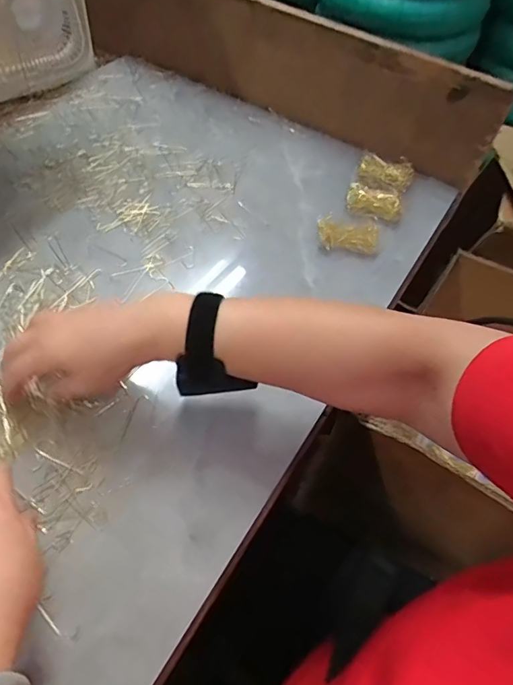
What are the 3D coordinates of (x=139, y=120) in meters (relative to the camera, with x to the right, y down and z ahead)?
(-0.178, -0.336, 0.724)

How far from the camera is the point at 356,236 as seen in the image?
58.4cm

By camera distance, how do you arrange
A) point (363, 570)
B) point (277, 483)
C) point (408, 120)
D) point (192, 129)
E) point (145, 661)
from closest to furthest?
point (145, 661), point (277, 483), point (363, 570), point (408, 120), point (192, 129)

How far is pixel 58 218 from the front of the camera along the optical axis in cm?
57.7

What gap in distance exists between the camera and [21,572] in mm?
290

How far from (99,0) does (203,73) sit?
0.680 ft

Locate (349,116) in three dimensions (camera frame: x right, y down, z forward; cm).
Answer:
(13.9, -33.7, 71.9)

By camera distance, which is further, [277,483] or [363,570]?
[363,570]

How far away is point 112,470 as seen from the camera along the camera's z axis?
0.401 m

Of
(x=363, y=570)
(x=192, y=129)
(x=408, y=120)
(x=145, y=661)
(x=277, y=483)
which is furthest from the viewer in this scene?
(x=192, y=129)

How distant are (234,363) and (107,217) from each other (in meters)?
0.327

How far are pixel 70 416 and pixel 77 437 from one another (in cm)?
2.4

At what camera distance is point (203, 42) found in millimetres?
764

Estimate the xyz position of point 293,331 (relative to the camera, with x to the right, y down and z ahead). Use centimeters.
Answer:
(2.5, -0.8, 33.7)

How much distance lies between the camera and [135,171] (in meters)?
0.645

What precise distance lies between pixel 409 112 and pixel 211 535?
0.578 metres

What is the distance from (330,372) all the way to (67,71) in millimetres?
758

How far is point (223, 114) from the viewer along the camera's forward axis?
756 millimetres

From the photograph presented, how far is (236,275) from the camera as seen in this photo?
0.535 m

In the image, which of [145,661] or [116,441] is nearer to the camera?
[145,661]

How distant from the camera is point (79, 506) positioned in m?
0.383

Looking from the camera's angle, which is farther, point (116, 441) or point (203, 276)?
point (203, 276)

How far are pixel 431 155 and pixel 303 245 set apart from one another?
0.872 ft
